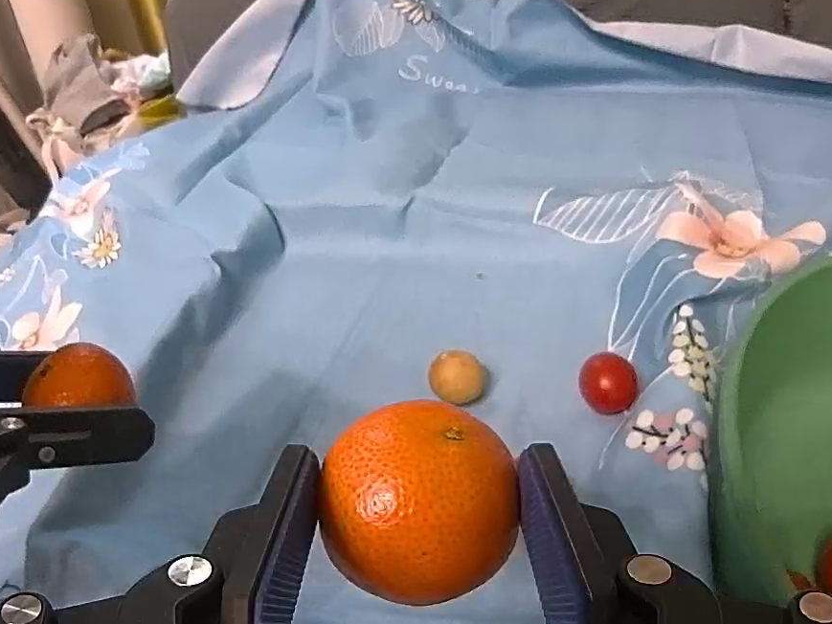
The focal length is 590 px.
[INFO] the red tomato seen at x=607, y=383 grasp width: 0.027 m
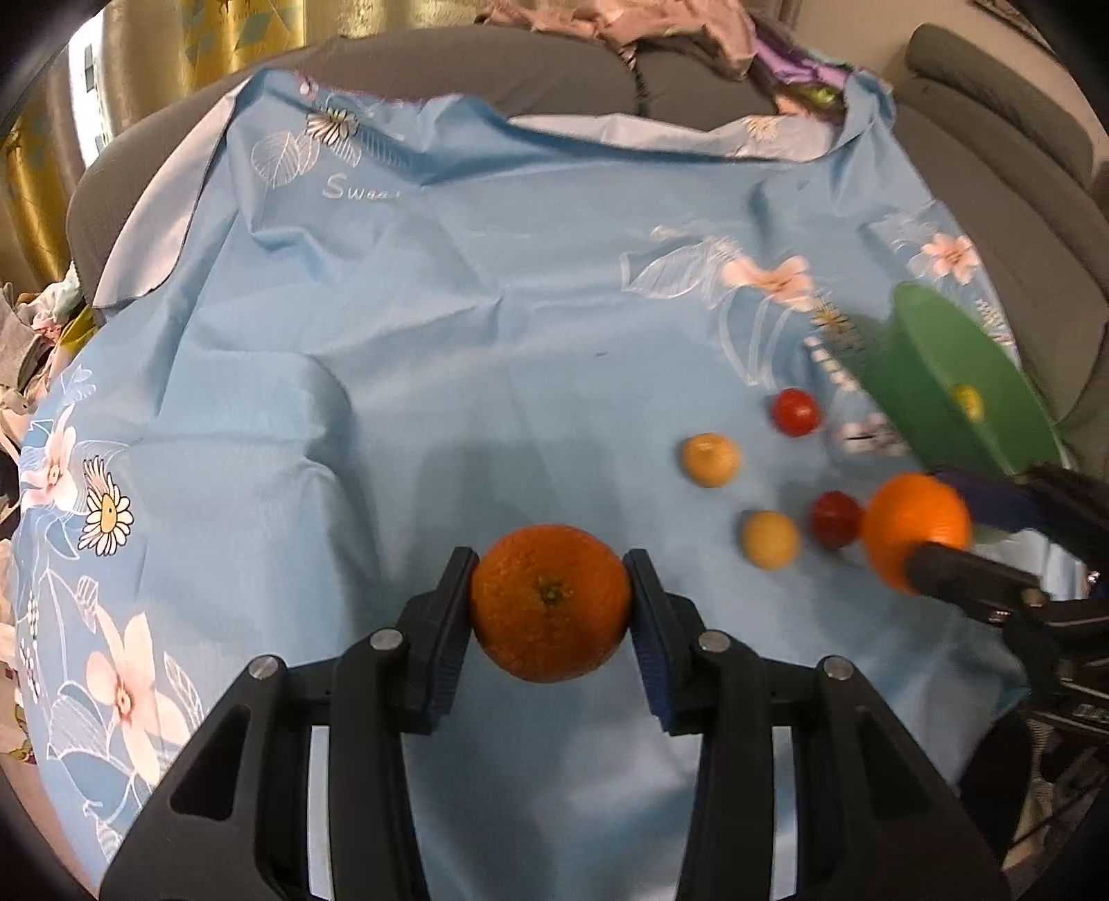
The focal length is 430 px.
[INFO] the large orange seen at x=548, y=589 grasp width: 0.038 m
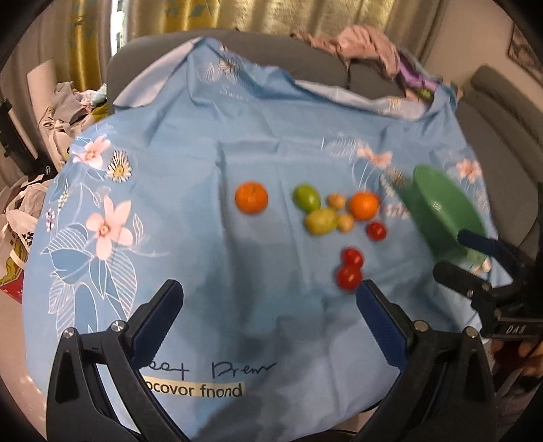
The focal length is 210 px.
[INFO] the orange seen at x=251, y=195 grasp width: 0.041 m
